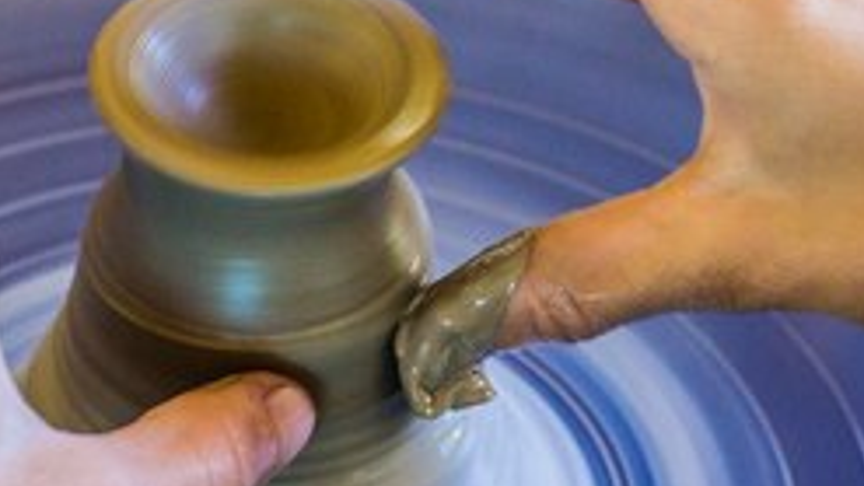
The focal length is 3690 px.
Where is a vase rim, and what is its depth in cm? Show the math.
Position in the image: (271, 78)
Endpoints: (92, 71), (445, 85)
Apparent size = √((445 - 92)² + (85 - 71)²) = 353 px
Real size ≈ 6.5 cm
Distance = focal length · real size / apparent size = 3690 · 6.5 / 353 = 67.9 cm
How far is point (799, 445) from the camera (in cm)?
75.7
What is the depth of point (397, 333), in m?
0.682
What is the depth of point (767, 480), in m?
0.751
